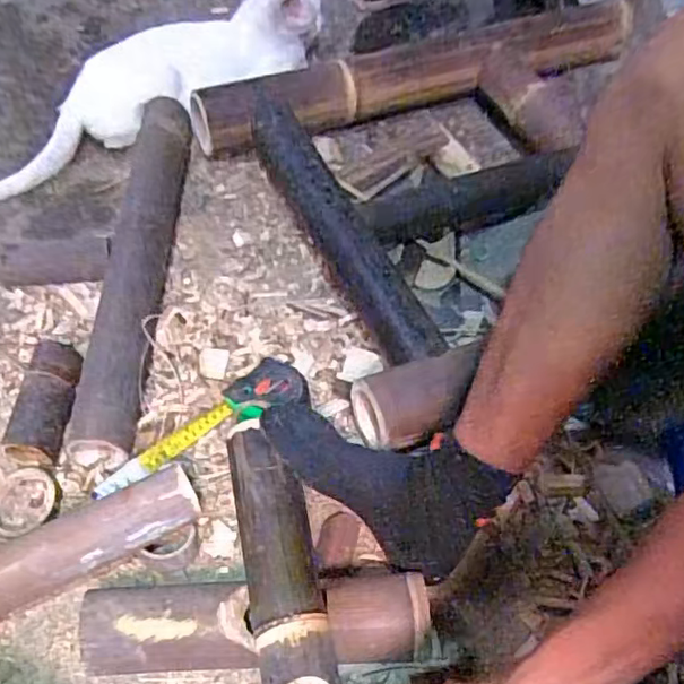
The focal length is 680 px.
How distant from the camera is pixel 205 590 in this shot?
22.47 inches

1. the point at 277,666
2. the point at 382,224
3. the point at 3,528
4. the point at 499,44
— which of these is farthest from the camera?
the point at 499,44

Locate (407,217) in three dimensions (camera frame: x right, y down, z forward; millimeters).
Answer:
(80, -140, 911)

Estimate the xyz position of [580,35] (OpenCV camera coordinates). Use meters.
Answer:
(0.330, -0.403, 1.085)

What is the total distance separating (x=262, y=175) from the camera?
97.1 cm

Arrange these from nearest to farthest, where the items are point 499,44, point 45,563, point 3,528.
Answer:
point 45,563, point 3,528, point 499,44

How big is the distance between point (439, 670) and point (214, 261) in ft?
1.850

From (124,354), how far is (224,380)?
0.367 ft

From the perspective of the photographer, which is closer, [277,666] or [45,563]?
[277,666]

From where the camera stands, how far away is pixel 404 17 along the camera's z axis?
1.234 metres

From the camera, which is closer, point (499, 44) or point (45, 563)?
point (45, 563)

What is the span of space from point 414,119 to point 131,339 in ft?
1.791

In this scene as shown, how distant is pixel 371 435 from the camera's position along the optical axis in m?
0.673

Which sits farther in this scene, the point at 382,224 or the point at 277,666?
the point at 382,224

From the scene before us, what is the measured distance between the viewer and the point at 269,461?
0.583 m

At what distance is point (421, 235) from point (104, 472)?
483 mm

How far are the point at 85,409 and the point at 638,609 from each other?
53.1 cm

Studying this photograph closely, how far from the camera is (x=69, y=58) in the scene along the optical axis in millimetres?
1115

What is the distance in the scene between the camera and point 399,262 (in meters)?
0.871

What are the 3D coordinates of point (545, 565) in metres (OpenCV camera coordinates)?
(0.203, 0.227, 0.649)

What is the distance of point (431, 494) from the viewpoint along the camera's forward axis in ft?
2.096

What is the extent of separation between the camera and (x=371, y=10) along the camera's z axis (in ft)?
3.962

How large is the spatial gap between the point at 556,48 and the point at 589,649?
0.906 m
